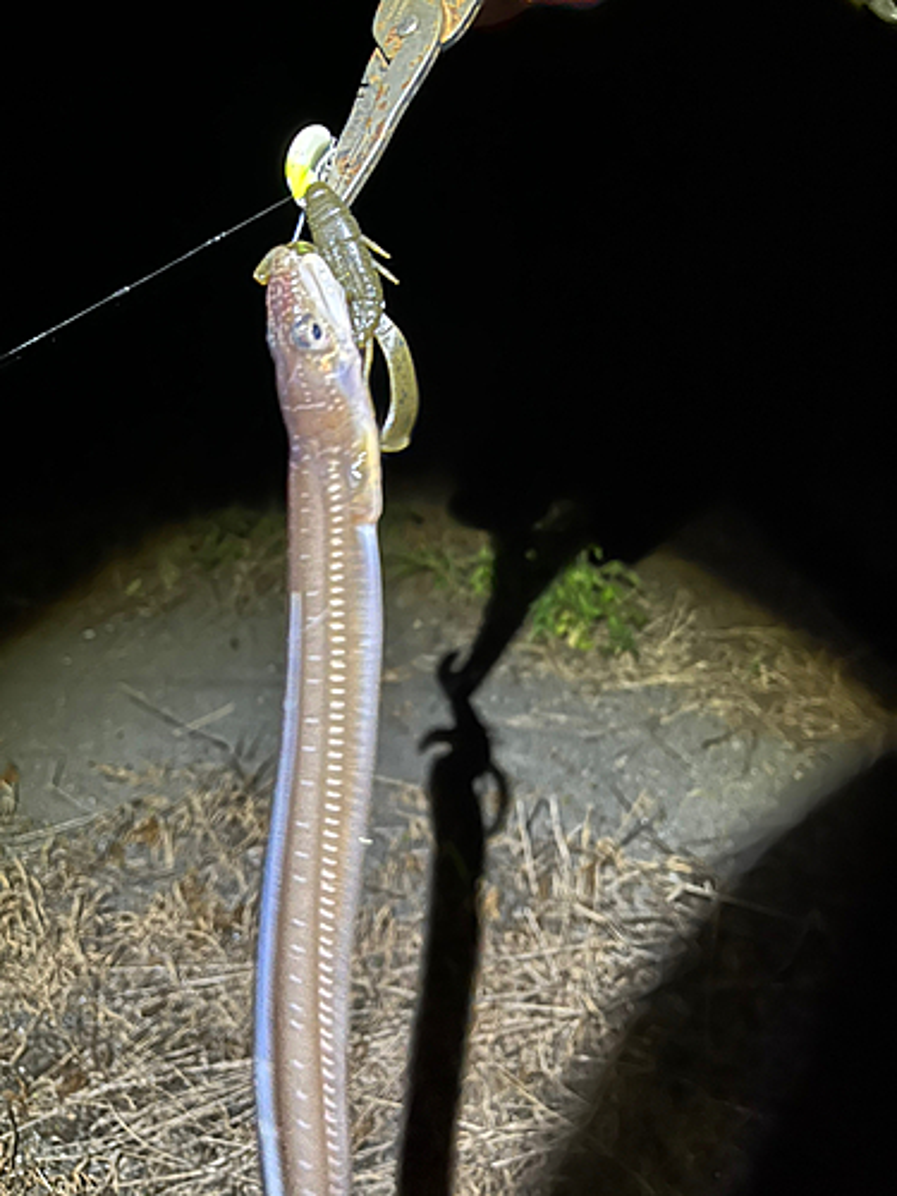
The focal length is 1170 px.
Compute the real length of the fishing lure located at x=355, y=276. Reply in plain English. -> Around 2.6 inches, longest side.
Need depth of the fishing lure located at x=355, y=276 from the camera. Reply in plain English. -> It's 9.2 inches away.
